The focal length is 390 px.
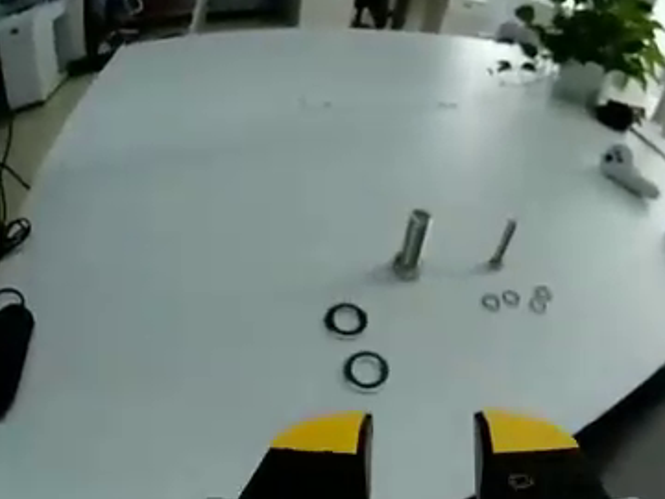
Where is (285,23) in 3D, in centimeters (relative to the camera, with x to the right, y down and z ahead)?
(-63.1, -244.1, 377.9)

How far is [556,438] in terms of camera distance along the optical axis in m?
0.080

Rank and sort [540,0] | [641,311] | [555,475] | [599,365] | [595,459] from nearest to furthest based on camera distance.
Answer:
[555,475] → [595,459] → [599,365] → [641,311] → [540,0]

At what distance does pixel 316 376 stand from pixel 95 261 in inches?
10.28

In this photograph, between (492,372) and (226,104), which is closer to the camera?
(492,372)

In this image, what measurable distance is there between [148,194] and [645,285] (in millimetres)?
621

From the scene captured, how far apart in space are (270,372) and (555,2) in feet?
3.298

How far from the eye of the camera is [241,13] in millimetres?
4251

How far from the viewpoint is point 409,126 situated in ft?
1.968

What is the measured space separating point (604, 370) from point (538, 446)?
0.967ft

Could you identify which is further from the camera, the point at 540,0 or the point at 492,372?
the point at 540,0

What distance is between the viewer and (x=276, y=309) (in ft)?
1.096

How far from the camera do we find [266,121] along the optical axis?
22.85 inches

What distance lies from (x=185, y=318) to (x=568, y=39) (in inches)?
39.73

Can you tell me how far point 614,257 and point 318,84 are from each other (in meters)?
0.591

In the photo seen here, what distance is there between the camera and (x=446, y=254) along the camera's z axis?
0.393 metres

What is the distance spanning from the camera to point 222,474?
0.231m

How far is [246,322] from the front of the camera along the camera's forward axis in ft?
1.058

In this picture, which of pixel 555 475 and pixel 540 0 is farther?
pixel 540 0

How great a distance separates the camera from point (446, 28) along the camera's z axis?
2918 mm

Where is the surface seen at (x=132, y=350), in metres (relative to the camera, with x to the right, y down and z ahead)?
(-0.173, 0.083, 0.293)

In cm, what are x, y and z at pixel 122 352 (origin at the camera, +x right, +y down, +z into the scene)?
(-18.2, 8.5, 29.1)

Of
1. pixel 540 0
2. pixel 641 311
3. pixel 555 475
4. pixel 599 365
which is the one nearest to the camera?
pixel 555 475
